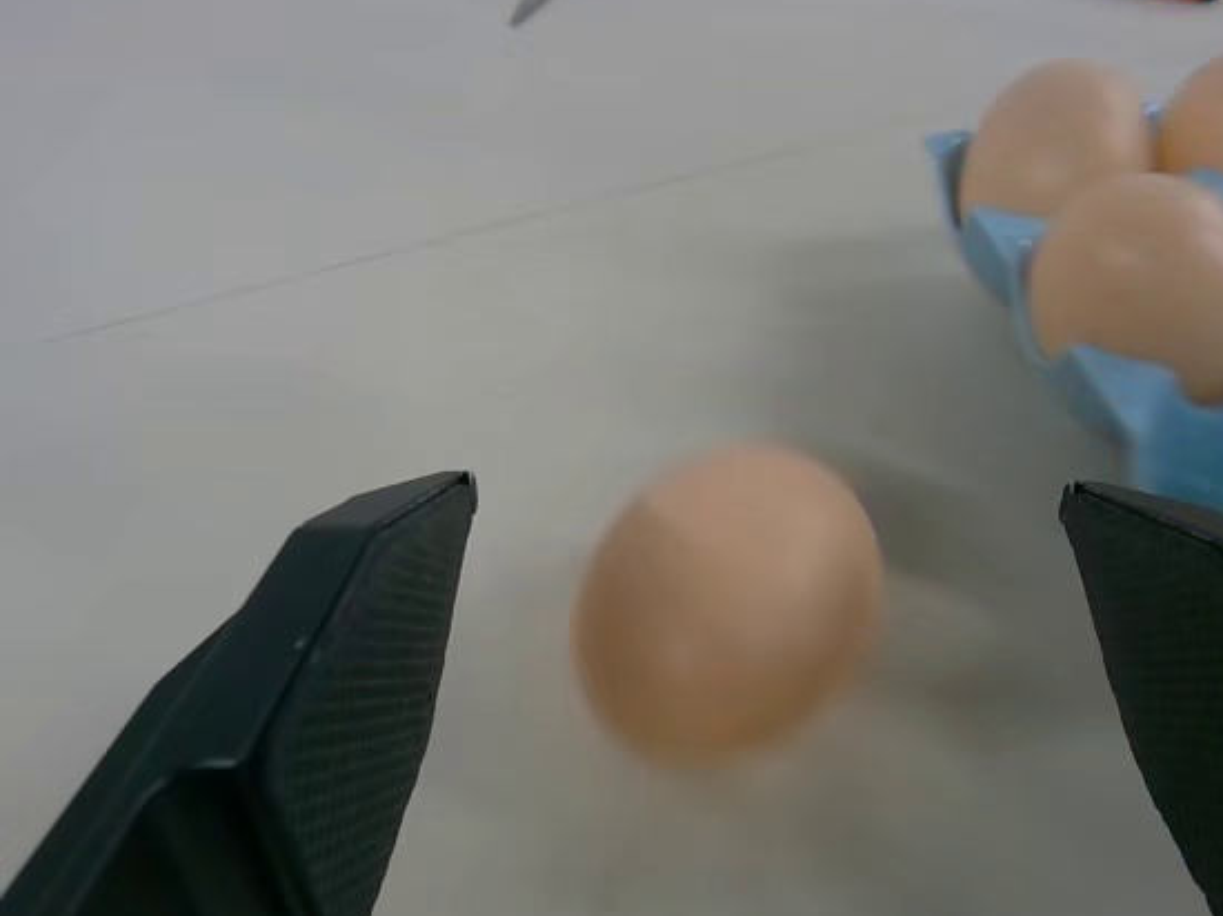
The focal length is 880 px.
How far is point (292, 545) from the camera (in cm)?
7.3
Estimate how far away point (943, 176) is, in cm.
19.9
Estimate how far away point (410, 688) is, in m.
0.08
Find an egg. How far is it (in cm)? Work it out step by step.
Location: (726, 599)
Edges: (639, 496), (813, 713)
Apparent size = √((813 − 639)² + (713 − 496)²) = 278 px
Actual size ≈ 3.8 cm
Distance from the camera = focal length × actual size ÷ apparent size = 880 × 3.8 ÷ 278 = 12.0 cm
